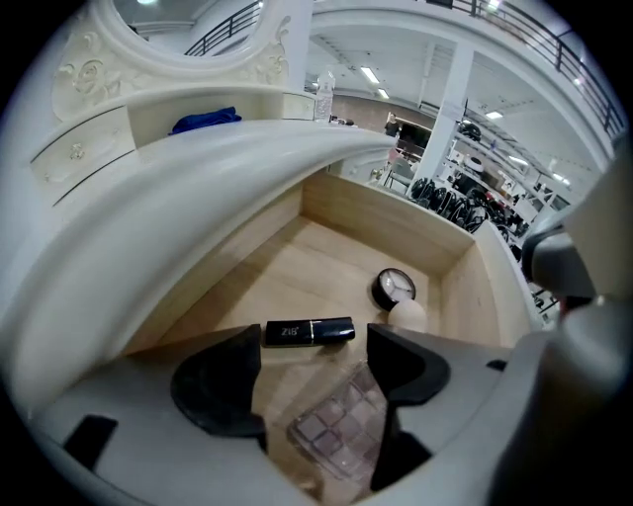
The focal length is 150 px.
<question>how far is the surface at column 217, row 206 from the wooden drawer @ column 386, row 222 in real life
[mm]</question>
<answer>198 millimeters</answer>
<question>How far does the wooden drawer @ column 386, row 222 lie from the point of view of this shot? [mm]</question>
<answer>189 millimeters</answer>
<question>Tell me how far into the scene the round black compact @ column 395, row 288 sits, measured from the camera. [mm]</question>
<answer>153 millimeters</answer>
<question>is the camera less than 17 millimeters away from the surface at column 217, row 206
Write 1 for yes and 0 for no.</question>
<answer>0</answer>
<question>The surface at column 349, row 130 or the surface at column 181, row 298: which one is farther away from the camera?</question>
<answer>the surface at column 349, row 130</answer>
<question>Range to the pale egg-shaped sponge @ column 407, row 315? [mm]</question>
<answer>113 millimeters</answer>
